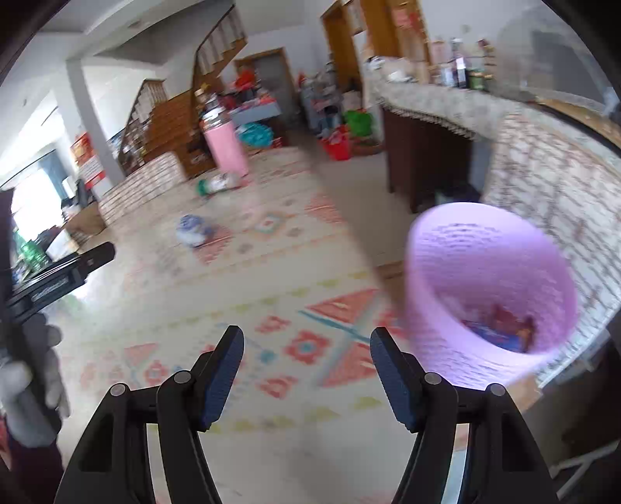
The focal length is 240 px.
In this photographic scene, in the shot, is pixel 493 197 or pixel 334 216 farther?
pixel 493 197

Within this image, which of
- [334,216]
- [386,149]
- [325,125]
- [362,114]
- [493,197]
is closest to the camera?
[334,216]

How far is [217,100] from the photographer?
239.8 centimetres

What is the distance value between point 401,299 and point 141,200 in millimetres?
939

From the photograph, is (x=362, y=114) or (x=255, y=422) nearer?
(x=255, y=422)

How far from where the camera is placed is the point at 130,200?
0.721m

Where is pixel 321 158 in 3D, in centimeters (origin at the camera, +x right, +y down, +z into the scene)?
(18.0, -131.0, 265.7)

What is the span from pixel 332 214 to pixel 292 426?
0.877ft

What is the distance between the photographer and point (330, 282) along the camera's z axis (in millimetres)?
239

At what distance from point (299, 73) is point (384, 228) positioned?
4265 millimetres

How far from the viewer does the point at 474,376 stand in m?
0.159

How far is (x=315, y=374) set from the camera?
0.173 meters

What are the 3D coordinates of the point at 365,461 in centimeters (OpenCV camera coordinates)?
(3.9, 12.9, 11.5)

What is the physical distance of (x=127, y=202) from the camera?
71.9 cm

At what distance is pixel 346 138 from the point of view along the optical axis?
2.422 m

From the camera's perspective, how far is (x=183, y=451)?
0.041 m
